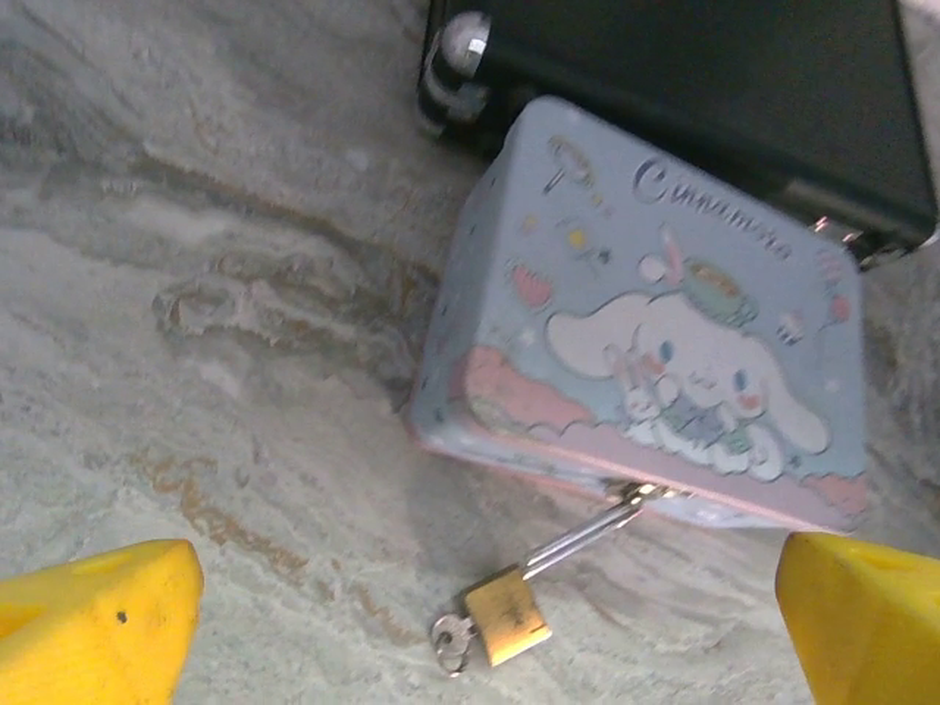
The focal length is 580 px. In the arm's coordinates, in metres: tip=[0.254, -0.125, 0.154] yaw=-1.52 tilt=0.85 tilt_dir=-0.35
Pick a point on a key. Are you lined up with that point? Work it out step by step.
Key: at (453, 639)
Going straight down, the gripper lands at: (333, 555)
Error right in the image ≈ 0.048 m
Error up in the image ≈ -0.032 m
Image right, in the arm's axes = (cos(yaw), sin(yaw)) = (cos(-1.52), sin(-1.52)) = (0.051, -0.999)
Image up, in the arm's axes = (-sin(yaw), cos(yaw)) = (0.999, 0.051)
Move = error right · image right + error up · image up = 0.048 · (0.051, -0.999) + (-0.032) · (0.999, 0.051) = (-0.030, -0.050) m
New position = tip + move = (0.254, -0.125) + (-0.030, -0.050) = (0.224, -0.175) m
Distance to move = √((-0.030)² + (-0.050)²) = 0.058 m
Lined up (within 0.02 m)? 0.058 ≥ 0.02, so no
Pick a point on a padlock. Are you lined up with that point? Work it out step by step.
Padlock: at (510, 619)
Going straight down, the gripper lands at: (333, 555)
Error right in the image ≈ 0.066 m
Error up in the image ≈ -0.023 m
Image right, in the arm's axes = (cos(yaw), sin(yaw)) = (cos(-1.52), sin(-1.52)) = (0.051, -0.999)
Image up, in the arm's axes = (-sin(yaw), cos(yaw)) = (0.999, 0.051)
Move = error right · image right + error up · image up = 0.066 · (0.051, -0.999) + (-0.023) · (0.999, 0.051) = (-0.020, -0.067) m
New position = tip + move = (0.254, -0.125) + (-0.020, -0.067) = (0.234, -0.192) m
Distance to move = √((-0.020)² + (-0.067)²) = 0.070 m
Lined up (within 0.02 m)? 0.070 ≥ 0.02, so no
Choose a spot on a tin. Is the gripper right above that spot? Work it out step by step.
Tin: at (646, 325)
Going straight down, the gripper lands at: (333, 555)
Error right in the image ≈ 0.091 m
Error up in the image ≈ 0.077 m
Image right, in the arm's axes = (cos(yaw), sin(yaw)) = (cos(-1.52), sin(-1.52)) = (0.051, -0.999)
Image up, in the arm's axes = (-sin(yaw), cos(yaw)) = (0.999, 0.051)
Move = error right · image right + error up · image up = 0.091 · (0.051, -0.999) + 0.077 · (0.999, 0.051) = (0.082, -0.087) m
New position = tip + move = (0.254, -0.125) + (0.082, -0.087) = (0.336, -0.212) m
Distance to move = √(0.082² + (-0.087)²) = 0.120 m
Lined up (within 0.02 m)? 0.120 ≥ 0.02, so no
